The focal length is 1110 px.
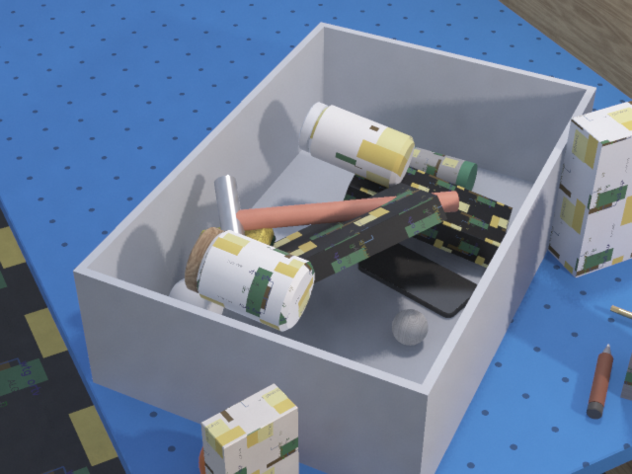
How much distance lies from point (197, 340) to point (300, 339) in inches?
8.37

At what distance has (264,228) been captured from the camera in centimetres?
130.2

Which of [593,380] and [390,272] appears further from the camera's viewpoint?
[390,272]

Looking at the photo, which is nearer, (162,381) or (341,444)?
(341,444)

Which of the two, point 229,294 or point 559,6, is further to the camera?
point 559,6

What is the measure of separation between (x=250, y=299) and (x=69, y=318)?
31.9 centimetres

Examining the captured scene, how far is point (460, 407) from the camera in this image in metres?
1.205

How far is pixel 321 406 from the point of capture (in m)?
1.113

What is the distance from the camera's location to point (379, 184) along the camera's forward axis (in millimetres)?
1412

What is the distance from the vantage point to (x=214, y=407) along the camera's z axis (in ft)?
3.925

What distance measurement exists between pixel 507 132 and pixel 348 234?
39.5cm

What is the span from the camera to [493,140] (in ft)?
5.112

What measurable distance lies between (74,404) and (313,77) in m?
1.011

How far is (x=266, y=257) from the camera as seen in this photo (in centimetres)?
115.0

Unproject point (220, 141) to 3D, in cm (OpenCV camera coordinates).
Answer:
(-11.8, -11.8, 137.7)

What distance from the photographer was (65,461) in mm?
2153

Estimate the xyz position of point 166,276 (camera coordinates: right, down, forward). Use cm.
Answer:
(-18.1, 4.9, 134.6)
